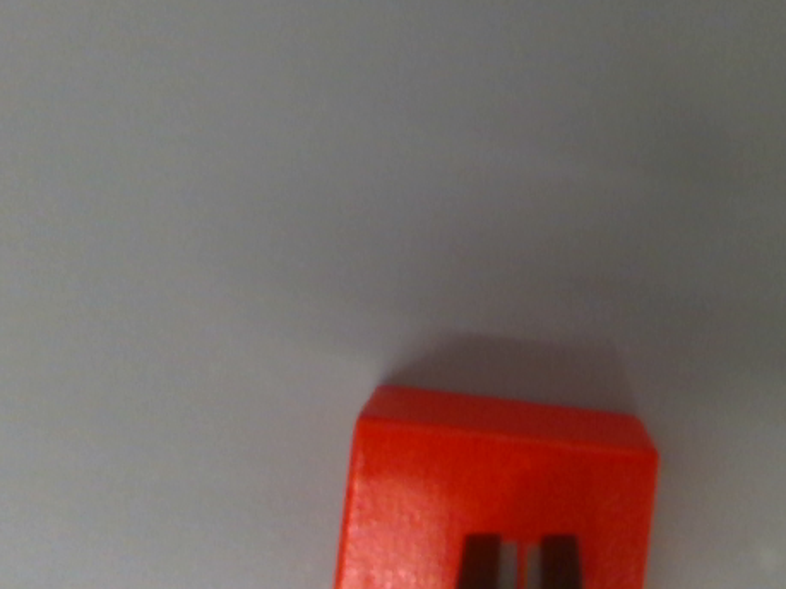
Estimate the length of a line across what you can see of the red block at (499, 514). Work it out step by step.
Actual size ~ 4.4 cm
Edges: (344, 497), (650, 532)
Size in the image = sqrt((650 - 344)**2 + (532 - 497)**2) = 308 px
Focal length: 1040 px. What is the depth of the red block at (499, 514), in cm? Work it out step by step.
Distance from the camera = focal length * actual size / size in the image = 1040 * 4.4 / 308 = 14.9 cm
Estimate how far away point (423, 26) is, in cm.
16.3
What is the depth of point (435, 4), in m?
0.16
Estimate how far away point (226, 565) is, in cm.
16.9
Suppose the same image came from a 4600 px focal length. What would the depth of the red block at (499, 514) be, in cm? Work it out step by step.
Distance from the camera = focal length * actual size / size in the image = 4600 * 4.4 / 308 = 65.7 cm
